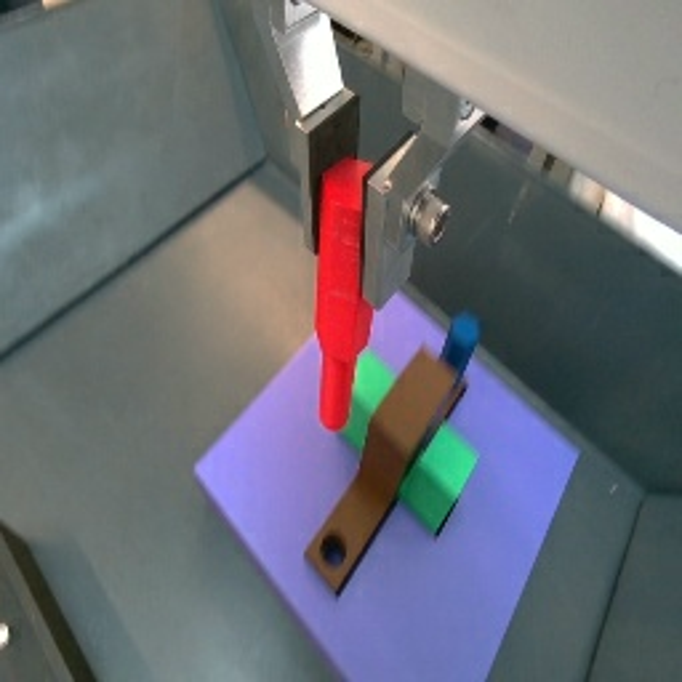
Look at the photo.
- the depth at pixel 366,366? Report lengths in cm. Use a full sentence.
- Pixel 366,366 has a depth from the camera of 31.5 cm.
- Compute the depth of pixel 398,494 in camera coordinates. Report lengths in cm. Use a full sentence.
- The estimated depth of pixel 398,494 from the camera is 32.5 cm.
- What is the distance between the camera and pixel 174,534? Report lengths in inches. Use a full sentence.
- Along the camera's viewing axis, pixel 174,534 is 14.0 in out.
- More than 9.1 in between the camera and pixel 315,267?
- Yep.
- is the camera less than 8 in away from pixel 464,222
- Nope.
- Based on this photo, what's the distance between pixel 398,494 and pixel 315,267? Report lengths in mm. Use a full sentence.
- From pixel 398,494 to pixel 315,267 it is 249 mm.
